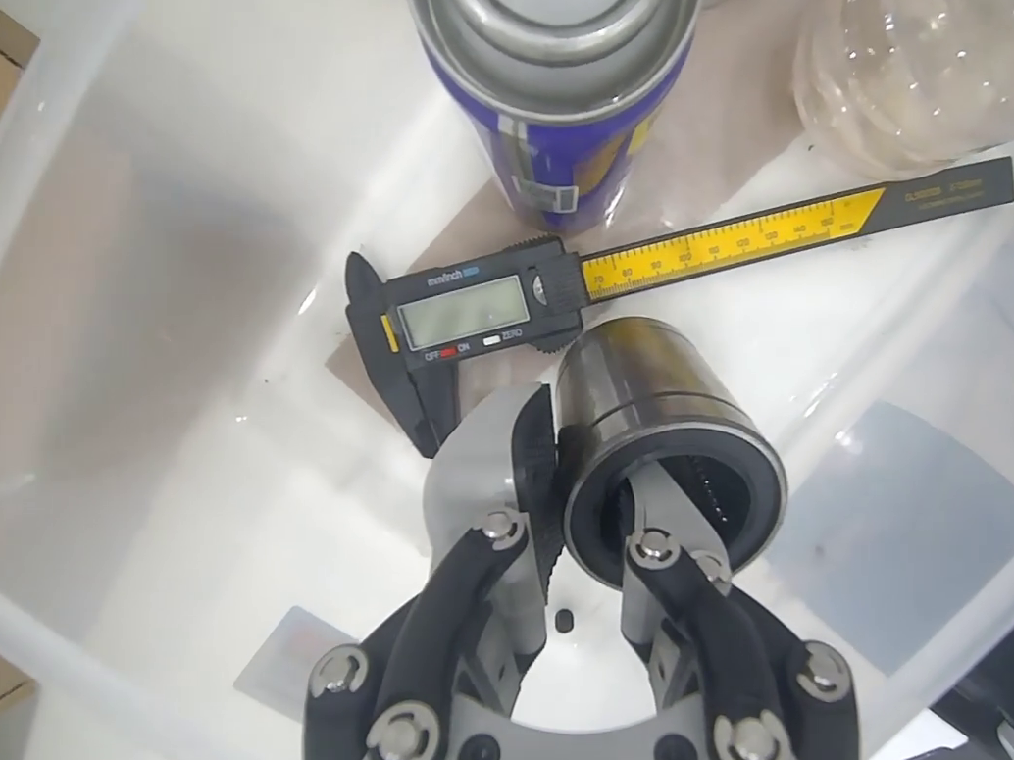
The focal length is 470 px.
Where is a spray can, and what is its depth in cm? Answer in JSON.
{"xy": [553, 3], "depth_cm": 5.5}
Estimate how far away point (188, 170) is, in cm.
15.4
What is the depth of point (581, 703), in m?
0.208
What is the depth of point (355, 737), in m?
0.064
